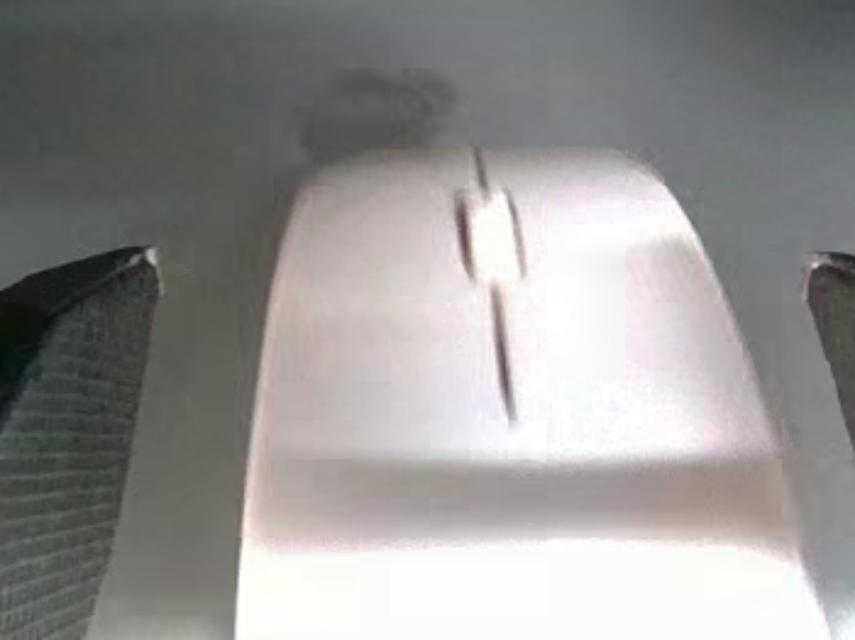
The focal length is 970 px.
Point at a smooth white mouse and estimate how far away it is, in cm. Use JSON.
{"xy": [523, 558], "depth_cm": 8.6}
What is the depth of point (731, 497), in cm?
8.9
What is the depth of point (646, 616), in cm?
8.2
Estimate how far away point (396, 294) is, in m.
0.109
